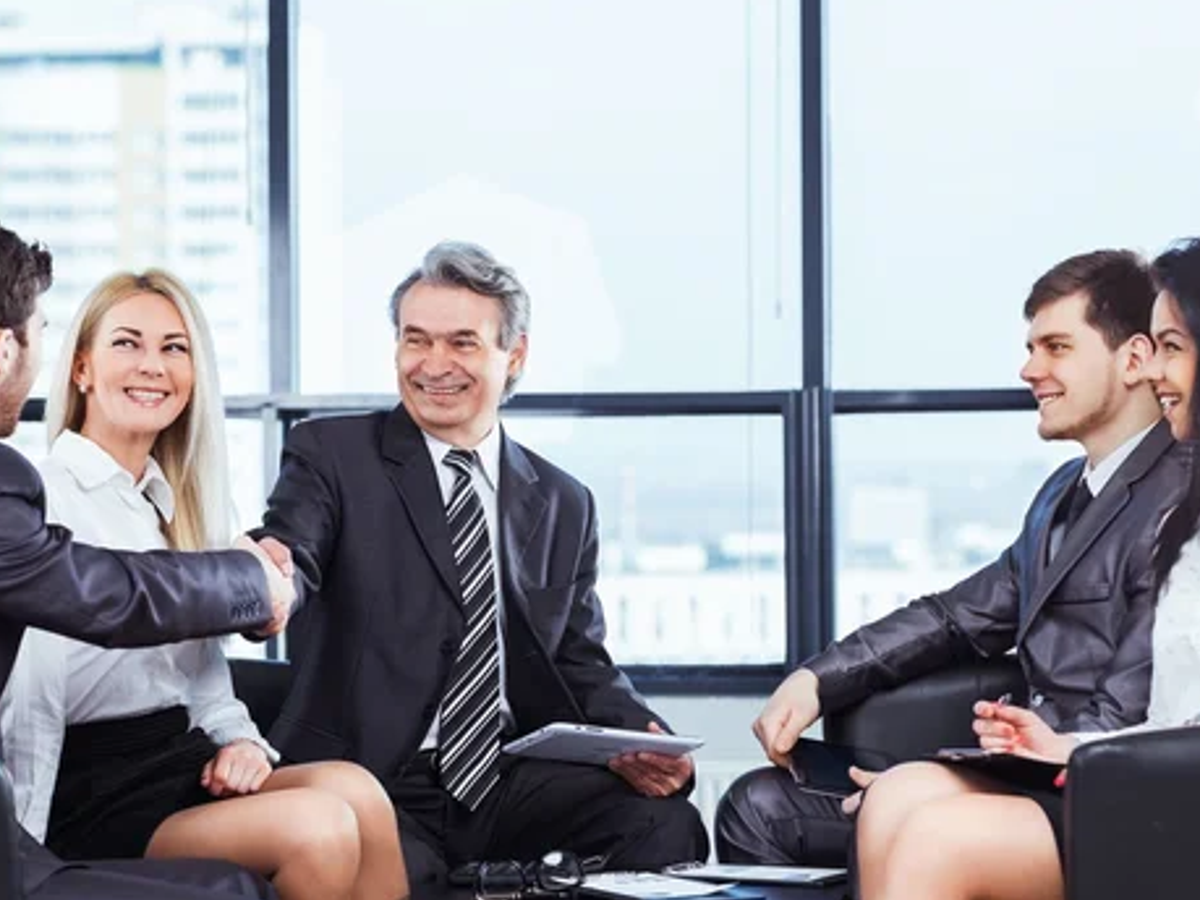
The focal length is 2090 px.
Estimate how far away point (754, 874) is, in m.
3.102
